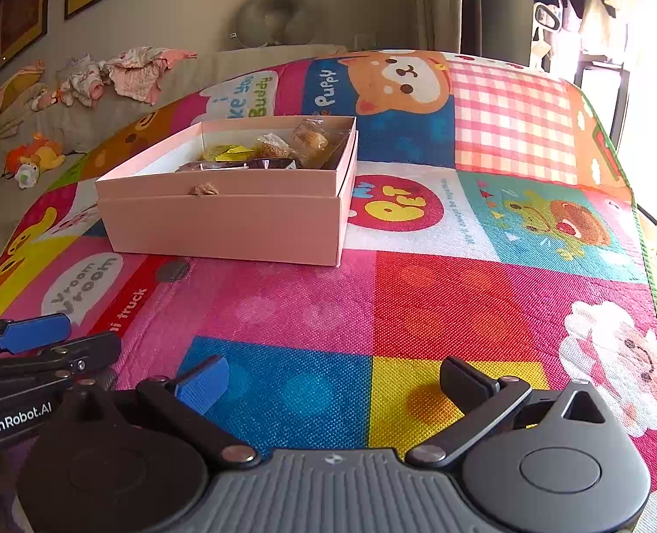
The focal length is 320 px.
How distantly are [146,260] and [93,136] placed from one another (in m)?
1.329

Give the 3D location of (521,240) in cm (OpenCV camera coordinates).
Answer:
(17.7, -2.6, 26.0)

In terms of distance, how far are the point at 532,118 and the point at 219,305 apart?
45.1cm

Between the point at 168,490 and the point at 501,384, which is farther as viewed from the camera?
the point at 501,384

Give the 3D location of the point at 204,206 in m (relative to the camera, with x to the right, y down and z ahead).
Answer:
(-0.084, -0.041, 0.206)

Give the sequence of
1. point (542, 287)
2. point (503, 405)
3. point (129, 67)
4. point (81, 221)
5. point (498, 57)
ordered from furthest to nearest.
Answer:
point (129, 67)
point (498, 57)
point (81, 221)
point (542, 287)
point (503, 405)

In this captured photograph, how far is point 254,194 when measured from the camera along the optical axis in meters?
0.199

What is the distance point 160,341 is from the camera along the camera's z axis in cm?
16.5

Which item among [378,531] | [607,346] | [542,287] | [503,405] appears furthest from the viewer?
[542,287]

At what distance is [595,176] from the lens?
344 mm

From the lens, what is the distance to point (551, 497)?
34 millimetres

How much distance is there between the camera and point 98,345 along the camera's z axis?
13.6cm

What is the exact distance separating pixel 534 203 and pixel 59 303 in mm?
476

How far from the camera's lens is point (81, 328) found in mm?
168

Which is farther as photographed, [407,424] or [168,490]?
[407,424]

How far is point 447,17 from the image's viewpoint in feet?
1.882

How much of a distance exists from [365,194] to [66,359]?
0.948 ft

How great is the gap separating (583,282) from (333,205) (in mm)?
218

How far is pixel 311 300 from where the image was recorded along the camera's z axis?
19.6 centimetres

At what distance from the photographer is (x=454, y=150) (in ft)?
1.210

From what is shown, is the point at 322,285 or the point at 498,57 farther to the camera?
the point at 498,57

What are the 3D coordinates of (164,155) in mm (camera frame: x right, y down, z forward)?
(-173, -119, 297)

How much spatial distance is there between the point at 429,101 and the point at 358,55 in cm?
14.7
